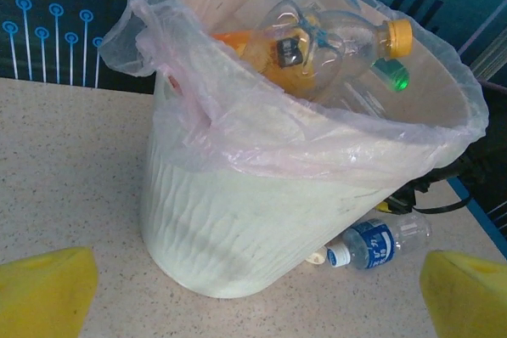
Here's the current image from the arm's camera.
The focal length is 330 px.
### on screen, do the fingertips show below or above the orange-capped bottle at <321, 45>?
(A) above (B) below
(B)

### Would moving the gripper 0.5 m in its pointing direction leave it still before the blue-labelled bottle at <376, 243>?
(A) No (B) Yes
(A)

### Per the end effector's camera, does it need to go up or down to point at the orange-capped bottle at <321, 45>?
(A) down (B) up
(B)

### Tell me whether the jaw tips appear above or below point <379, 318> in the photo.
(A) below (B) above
(B)

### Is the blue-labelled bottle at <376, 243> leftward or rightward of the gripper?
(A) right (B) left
(A)

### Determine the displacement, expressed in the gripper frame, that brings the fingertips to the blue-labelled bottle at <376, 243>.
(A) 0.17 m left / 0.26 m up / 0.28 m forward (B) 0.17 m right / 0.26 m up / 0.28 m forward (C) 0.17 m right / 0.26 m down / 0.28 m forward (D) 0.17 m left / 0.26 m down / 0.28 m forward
(C)

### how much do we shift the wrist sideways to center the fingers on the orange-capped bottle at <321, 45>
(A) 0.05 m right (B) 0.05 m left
(A)

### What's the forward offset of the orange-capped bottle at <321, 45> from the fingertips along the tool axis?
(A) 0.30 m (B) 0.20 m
(B)

